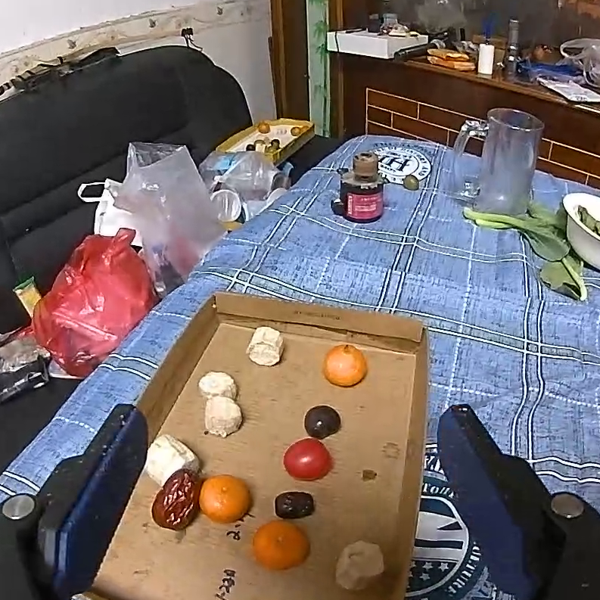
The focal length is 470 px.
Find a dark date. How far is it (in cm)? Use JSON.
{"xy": [175, 504], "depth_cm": 26.9}
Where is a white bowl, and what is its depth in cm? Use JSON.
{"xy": [591, 248], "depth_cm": 48.8}
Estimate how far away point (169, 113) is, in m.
1.24
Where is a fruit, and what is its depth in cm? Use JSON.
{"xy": [280, 545], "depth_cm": 25.3}
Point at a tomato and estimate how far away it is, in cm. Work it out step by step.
Location: (305, 460)
Edge pixels: (287, 473), (327, 448)
Apparent span = √((327 − 287)² + (473 − 448)²) = 47 px
Actual span ≈ 3.3 cm
Depth = focal length × actual span ÷ apparent span = 470 × 3.3 ÷ 47 = 33.0 cm
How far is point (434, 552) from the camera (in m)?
0.27
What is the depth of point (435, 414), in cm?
36.1
